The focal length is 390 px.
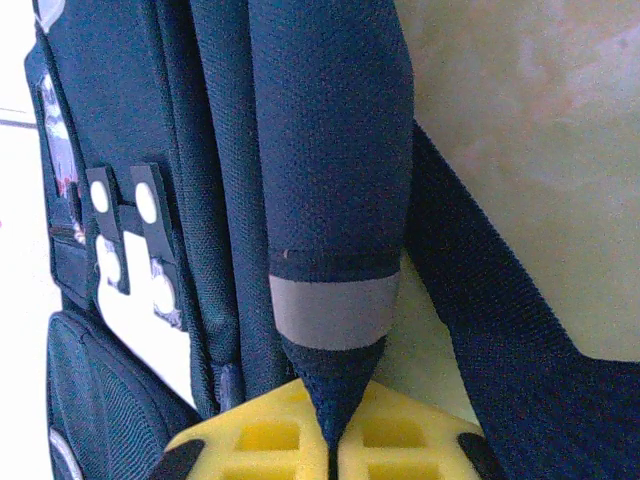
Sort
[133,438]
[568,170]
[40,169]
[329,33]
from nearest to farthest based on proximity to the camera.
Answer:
[329,33] < [568,170] < [133,438] < [40,169]

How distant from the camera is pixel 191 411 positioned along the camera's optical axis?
0.145 m

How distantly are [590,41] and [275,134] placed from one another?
6.6 centimetres

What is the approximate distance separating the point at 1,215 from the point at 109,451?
1.361 ft

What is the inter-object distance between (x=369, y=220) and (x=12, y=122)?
57.3 cm

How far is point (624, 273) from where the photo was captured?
0.242ft

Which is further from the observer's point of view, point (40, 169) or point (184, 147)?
point (40, 169)

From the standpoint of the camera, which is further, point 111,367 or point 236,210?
point 111,367

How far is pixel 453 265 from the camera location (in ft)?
0.294

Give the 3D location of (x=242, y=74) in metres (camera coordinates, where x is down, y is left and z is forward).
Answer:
(-0.036, 0.018, 0.085)

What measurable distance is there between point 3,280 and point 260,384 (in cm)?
51.1

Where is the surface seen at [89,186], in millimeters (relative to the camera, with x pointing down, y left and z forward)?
(-27, 118, 195)

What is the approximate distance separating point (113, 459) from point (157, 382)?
2.24 inches

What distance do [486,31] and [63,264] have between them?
0.291 metres

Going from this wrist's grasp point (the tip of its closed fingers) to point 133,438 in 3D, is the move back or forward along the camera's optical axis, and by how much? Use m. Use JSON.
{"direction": "forward", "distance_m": 0.070}

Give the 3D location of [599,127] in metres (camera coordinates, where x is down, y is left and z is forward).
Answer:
(-0.022, -0.055, 0.076)

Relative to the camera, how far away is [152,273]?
145 mm

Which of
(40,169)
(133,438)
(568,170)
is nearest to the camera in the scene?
(568,170)

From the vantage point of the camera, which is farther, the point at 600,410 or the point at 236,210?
the point at 236,210

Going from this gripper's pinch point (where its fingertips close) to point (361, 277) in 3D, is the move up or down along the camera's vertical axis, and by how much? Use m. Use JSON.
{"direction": "up", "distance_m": 0.031}

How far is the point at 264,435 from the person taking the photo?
7.1 cm

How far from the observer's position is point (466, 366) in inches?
3.49

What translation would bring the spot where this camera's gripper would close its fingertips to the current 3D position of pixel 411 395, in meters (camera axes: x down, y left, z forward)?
(0.008, -0.024, 0.019)

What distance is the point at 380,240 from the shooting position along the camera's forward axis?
0.205ft

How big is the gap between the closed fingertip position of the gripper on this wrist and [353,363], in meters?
0.032

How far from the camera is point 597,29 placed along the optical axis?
2.97 inches

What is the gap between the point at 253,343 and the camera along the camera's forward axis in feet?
0.328
